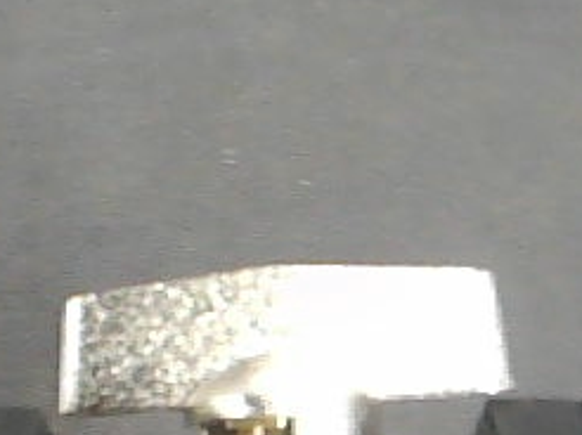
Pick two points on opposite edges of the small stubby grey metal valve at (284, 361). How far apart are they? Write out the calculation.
Physical size ~ 5.1 cm
Edges: (62, 361), (507, 361)
Size in the image = 507 - 62 = 445 px
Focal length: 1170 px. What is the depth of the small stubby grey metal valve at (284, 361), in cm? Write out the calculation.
Depth = focal length * physical size / size in the image = 1170 * 5.1 / 445 = 13.4 cm
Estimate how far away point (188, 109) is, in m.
0.552
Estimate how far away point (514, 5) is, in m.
0.580
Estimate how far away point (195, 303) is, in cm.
13.2
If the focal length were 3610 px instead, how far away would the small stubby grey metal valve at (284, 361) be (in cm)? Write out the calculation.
Depth = focal length * physical size / size in the image = 3610 * 5.1 / 445 = 41.4 cm
